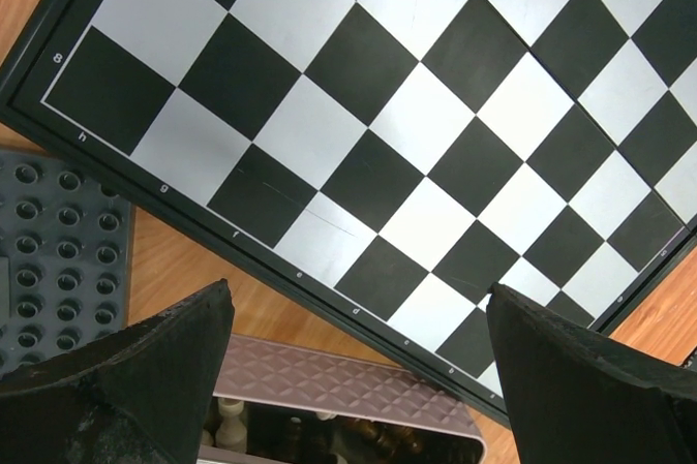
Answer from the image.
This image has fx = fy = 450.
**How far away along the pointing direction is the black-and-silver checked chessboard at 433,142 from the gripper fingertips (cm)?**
about 8.2 centimetres

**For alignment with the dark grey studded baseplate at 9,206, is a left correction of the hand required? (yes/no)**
yes

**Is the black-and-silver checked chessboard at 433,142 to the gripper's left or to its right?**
right

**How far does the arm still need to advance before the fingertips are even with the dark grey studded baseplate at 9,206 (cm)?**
about 5.0 centimetres

